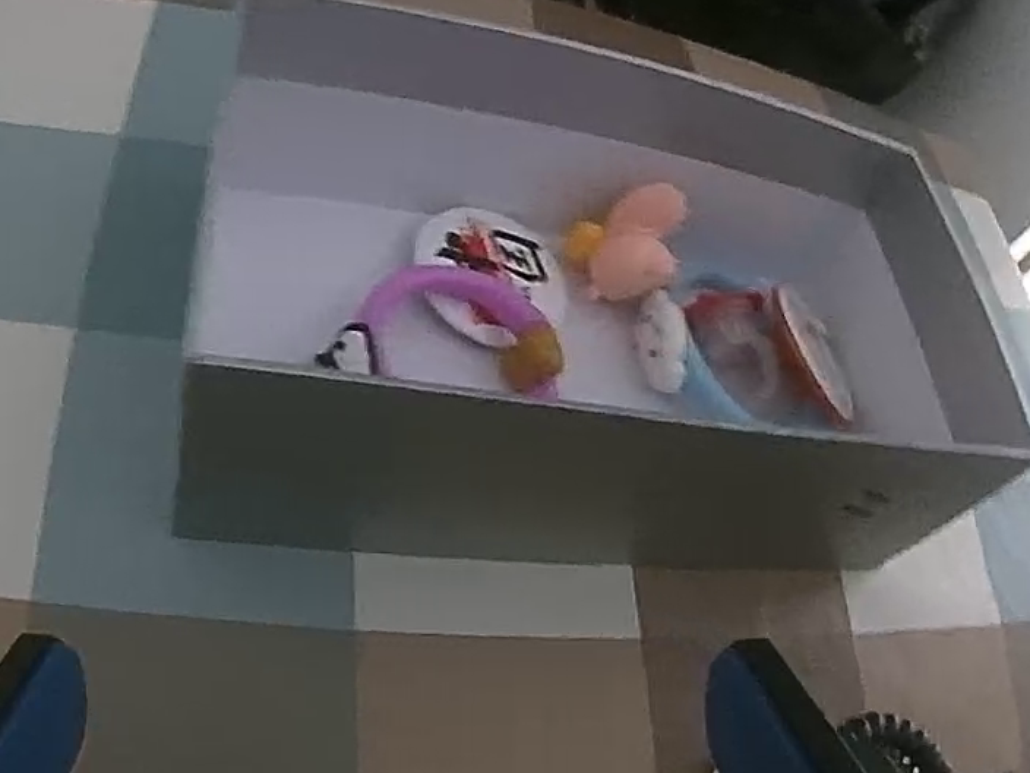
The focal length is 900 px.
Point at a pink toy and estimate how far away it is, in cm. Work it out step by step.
Position in the image: (623, 256)
Opposite edges: (611, 205), (662, 287)
Size in the image = √((662 − 611)² + (287 − 205)²) = 97 px
Real size ≈ 2.5 cm
Depth = focal length × real size ÷ size in the image = 900 × 2.5 ÷ 97 = 23.2 cm
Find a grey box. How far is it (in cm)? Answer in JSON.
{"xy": [363, 117], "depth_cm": 20.4}
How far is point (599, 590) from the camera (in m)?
0.193
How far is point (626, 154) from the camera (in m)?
0.216
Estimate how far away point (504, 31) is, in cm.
18.3
